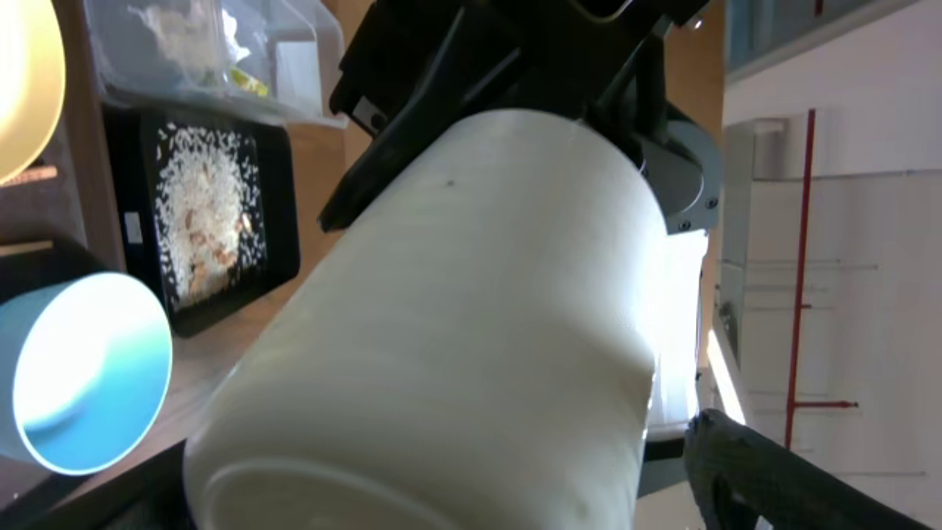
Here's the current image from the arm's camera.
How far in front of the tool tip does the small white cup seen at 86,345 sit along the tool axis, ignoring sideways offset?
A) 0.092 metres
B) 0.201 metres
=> B
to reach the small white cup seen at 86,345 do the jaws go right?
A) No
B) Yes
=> A
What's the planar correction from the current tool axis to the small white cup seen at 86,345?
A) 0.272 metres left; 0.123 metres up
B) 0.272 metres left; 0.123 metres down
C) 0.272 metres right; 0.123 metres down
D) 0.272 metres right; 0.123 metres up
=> B
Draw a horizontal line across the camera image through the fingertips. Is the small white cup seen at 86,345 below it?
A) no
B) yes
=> A
